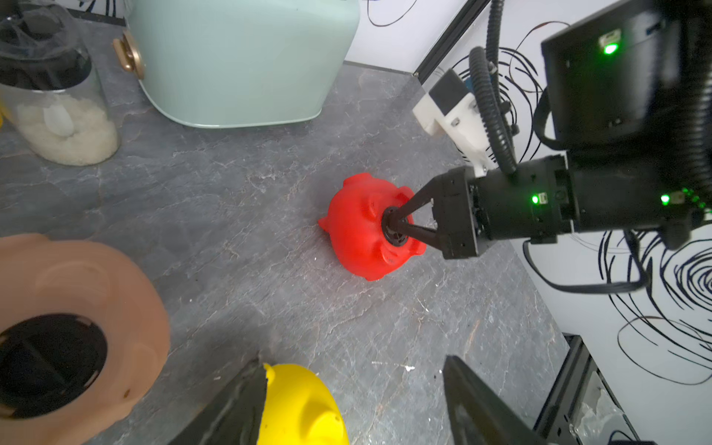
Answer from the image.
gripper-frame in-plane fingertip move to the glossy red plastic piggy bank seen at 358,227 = Right by 5 mm, down by 36 mm.
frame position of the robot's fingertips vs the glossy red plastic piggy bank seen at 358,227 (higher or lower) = Lower.
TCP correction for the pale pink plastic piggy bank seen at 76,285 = Left by 146 mm, up by 2 mm.
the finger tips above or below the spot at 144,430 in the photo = Above.
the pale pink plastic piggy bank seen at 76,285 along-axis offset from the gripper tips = 41 mm.
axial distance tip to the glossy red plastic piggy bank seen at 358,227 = 177 mm.
